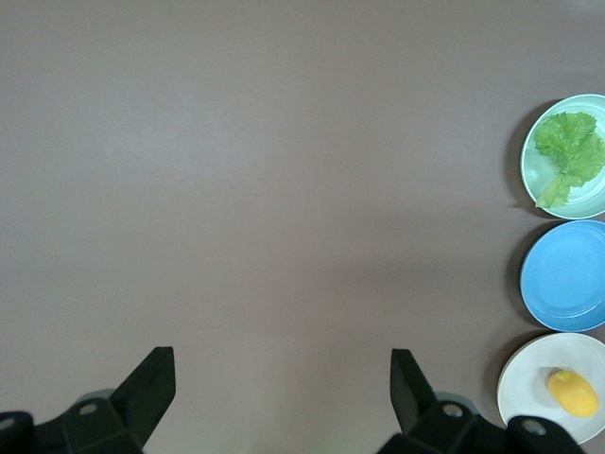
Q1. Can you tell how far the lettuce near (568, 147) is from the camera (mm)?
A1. approximately 580 millimeters

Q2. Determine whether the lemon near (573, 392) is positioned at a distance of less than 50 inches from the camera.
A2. yes

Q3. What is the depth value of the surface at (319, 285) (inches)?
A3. approximately 24.8 inches

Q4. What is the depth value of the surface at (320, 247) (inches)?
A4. approximately 24.4 inches

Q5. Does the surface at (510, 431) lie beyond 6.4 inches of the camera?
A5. no

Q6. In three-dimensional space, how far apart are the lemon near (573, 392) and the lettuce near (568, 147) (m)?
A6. approximately 0.408 meters

